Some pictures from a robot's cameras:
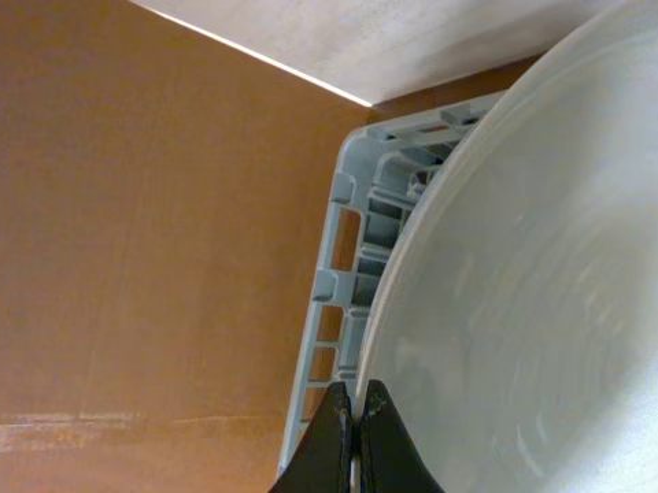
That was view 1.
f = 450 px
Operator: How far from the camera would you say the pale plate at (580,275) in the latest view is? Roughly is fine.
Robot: 5 inches
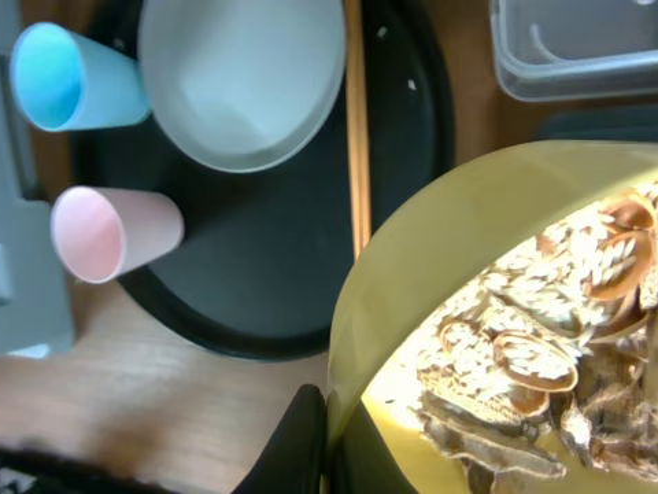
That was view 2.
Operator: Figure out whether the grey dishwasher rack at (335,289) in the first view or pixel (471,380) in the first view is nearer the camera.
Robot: pixel (471,380) in the first view
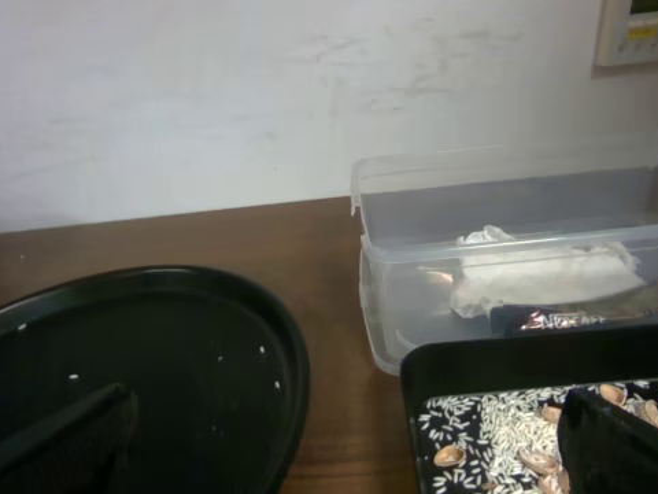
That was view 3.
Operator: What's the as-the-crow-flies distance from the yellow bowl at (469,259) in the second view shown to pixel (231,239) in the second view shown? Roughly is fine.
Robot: 14 inches
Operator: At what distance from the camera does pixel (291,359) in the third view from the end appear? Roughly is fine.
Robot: 22 inches
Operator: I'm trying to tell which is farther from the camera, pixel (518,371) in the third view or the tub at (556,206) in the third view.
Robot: the tub at (556,206) in the third view
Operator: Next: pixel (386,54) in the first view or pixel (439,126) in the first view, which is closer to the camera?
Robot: pixel (439,126) in the first view
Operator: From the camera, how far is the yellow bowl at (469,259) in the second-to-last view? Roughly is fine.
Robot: 3 inches
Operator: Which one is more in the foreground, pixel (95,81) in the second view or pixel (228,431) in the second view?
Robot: pixel (95,81) in the second view
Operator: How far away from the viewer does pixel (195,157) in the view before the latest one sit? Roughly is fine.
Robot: 15 inches
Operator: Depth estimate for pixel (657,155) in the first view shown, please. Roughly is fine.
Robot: 5 inches
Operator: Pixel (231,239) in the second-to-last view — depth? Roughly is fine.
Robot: 16 inches
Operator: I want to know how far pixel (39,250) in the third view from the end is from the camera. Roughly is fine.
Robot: 17 inches
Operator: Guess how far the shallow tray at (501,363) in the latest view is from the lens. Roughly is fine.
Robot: 11 inches
